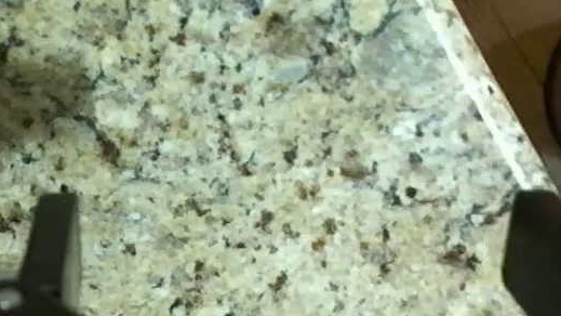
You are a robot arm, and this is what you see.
Prompt: What's the depth of the spot at pixel (x=187, y=26) in this frame? Reply in plain English.
Response: Depth: 0.307 metres.

Prompt: Report the depth value at the spot at pixel (x=328, y=169). Reply in plain English.
Response: Its depth is about 0.327 metres.

Prompt: If you stretched a string from the spot at pixel (x=187, y=26) straight to the spot at pixel (x=328, y=169), how long would it be? Reply in plain English.
Response: Close to 0.081 metres.

Prompt: Estimate the distance between the camera and the spot at pixel (x=343, y=146). Reply in plain English.
Response: Close to 0.325 metres.

Prompt: dist the spot at pixel (x=343, y=146) to the spot at pixel (x=293, y=113)? Reply in plain English.
Response: I get 0.024 metres.

